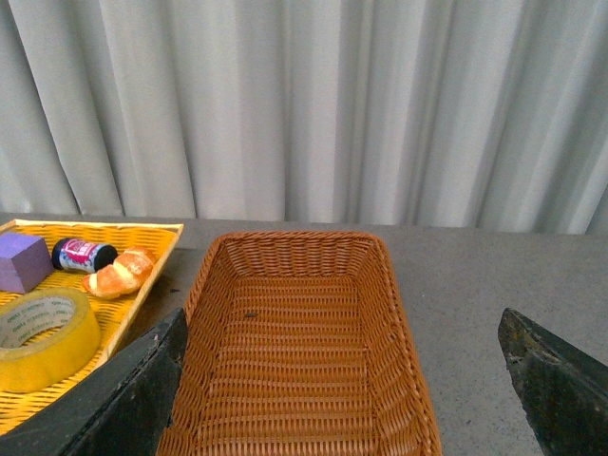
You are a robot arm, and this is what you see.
How far away does the basket seen at [299, 352] sit from the point where this was shot? Measure in centimetres. No need to be exact.
=> 43 centimetres.
Estimate the camera's range to the surface at [147, 200]. Measure in centimetres. No need to be exact.
=> 71 centimetres.
please estimate depth for the surface at [138, 377]
Measure in centimetres. No need to be exact.
=> 7 centimetres.
What depth does the camera see the surface at [112, 361] at? Measure in centimetres. No need to be exact.
=> 8 centimetres.
100 centimetres — is the surface at [48, 123] closer than that to the camera?
=> Yes.
What's the z-distance of the surface at [497, 433] from the camera? Measure in centimetres. No need to be exact.
=> 36 centimetres.
Measure how far the surface at [497, 433] and the basket seen at [299, 352] are from each other. Measure in centimetres. No need to be exact.
=> 21 centimetres.
What's the depth to the surface at [226, 42]? Measure in centimetres. No need to be exact.
=> 57 centimetres.
